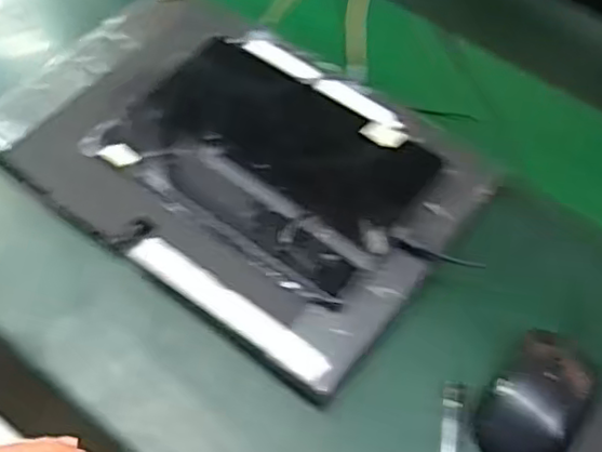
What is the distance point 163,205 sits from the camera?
0.559m

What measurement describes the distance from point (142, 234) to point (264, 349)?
0.440 ft

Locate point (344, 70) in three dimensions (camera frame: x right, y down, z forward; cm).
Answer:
(3.9, -13.9, 63.3)

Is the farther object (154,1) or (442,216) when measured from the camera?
(154,1)

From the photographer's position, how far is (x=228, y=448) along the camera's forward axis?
495 millimetres

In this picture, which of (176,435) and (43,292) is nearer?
(176,435)

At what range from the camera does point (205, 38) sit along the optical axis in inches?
26.16

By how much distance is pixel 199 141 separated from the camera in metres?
0.607

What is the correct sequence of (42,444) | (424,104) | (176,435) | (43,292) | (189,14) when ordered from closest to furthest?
(42,444) < (176,435) < (43,292) < (424,104) < (189,14)

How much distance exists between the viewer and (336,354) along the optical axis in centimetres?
51.1

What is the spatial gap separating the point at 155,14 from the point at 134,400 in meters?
0.383

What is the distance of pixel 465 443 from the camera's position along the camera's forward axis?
499 mm

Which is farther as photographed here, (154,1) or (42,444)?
(154,1)

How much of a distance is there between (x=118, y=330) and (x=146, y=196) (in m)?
0.107

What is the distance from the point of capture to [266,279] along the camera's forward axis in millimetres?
532

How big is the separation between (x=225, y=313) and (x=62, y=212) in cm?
16.3

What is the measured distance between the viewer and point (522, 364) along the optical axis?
51.3 centimetres

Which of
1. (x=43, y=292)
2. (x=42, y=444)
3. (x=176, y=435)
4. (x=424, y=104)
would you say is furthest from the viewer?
(x=424, y=104)

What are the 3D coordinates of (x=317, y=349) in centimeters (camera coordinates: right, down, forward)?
(1.2, 8.9, 51.2)

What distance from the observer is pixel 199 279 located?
539mm

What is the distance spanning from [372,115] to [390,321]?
0.188 meters

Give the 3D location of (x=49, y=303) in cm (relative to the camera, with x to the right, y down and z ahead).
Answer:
(-19.7, 6.0, 55.0)

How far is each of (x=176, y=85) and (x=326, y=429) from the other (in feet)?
1.069
